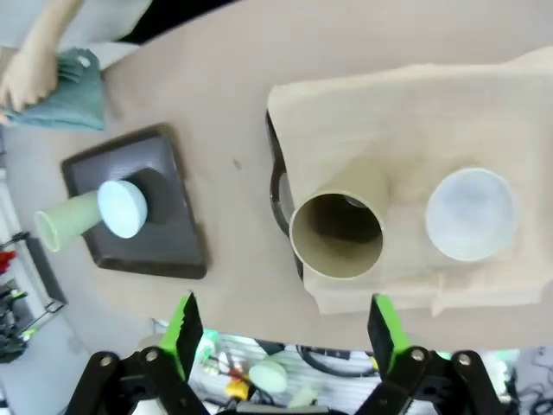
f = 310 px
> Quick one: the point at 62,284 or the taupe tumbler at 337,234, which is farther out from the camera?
The point at 62,284.
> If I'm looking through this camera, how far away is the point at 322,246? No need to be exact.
32 centimetres.
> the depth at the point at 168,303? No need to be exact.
69 centimetres.
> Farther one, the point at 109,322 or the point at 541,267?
The point at 109,322.
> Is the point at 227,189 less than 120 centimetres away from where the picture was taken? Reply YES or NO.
YES.
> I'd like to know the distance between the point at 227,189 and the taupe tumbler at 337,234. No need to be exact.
22 centimetres.
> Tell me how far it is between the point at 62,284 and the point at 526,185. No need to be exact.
400 centimetres.
